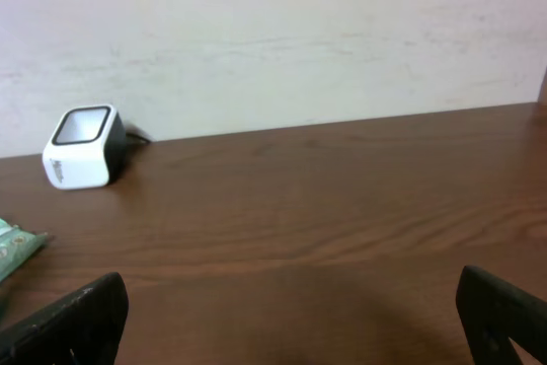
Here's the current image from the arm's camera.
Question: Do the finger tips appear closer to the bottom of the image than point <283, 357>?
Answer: Nope

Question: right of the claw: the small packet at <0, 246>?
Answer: Nope

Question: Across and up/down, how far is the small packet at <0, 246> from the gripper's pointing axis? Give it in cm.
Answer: 29.5 centimetres left and 13.0 centimetres down

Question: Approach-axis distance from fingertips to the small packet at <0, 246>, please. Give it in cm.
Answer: About 20.3 centimetres

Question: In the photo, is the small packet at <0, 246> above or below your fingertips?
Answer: Above

